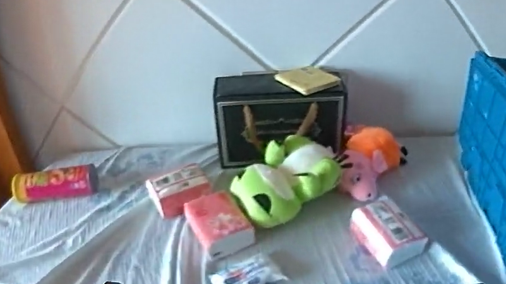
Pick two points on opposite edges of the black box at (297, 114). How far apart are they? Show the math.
Actual size ~ 27.5 cm
Edges: (216, 123), (345, 109)
Size in pixels = sqrt((345 - 216)**2 + (123 - 109)**2) = 130 px
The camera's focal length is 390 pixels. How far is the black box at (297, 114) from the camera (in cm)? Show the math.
Distance from the camera = focal length * actual size / size in pixels = 390 * 27.5 / 130 = 82.5 cm
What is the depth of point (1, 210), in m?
0.732
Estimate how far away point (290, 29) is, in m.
0.828
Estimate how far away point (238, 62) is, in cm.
86.0
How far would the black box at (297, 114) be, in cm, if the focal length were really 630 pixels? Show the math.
Distance from the camera = focal length * actual size / size in pixels = 630 * 27.5 / 130 = 133.3 cm
